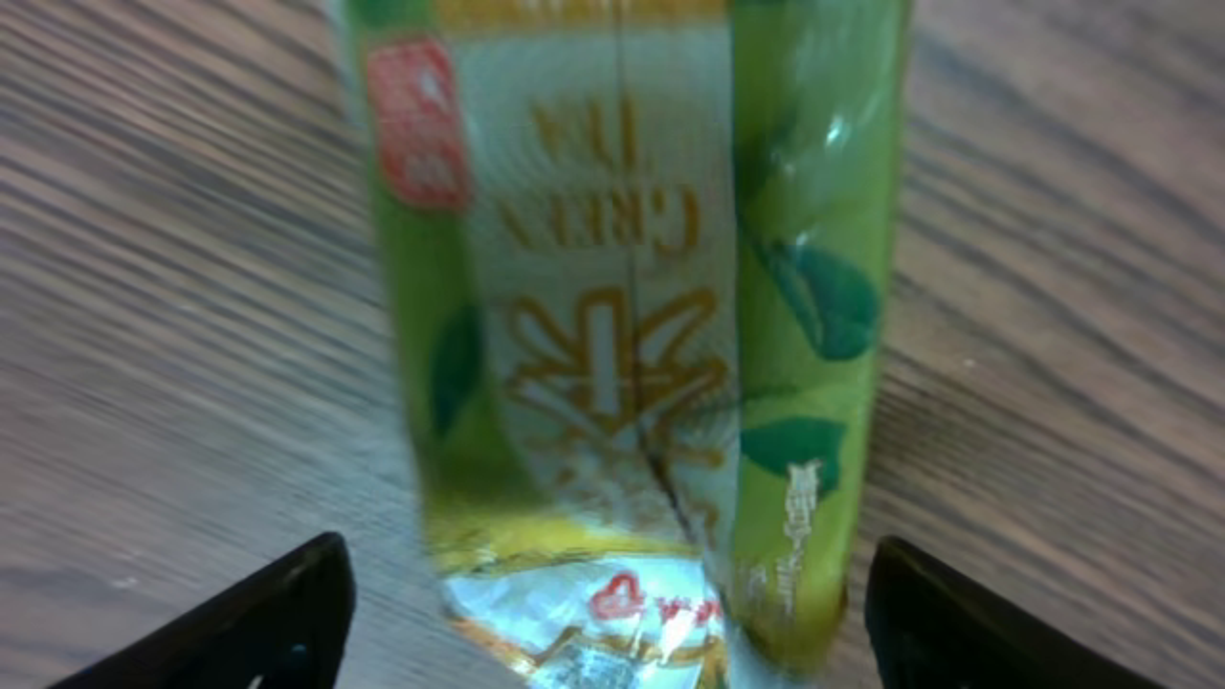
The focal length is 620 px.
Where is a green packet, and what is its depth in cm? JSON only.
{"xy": [636, 150], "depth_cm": 8.7}
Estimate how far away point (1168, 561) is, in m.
0.12
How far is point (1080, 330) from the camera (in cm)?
10.3
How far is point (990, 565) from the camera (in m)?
0.12
